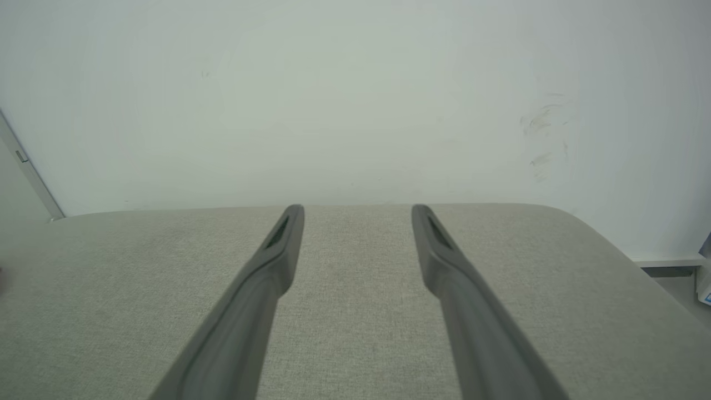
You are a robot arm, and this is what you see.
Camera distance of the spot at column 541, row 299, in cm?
That's 28.8 cm.
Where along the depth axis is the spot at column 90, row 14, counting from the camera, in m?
Around 0.549 m.
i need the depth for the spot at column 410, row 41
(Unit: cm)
About 53.1 cm.
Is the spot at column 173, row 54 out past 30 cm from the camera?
Yep
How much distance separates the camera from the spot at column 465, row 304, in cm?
Looks like 6.7 cm.
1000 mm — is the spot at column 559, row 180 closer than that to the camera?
Yep
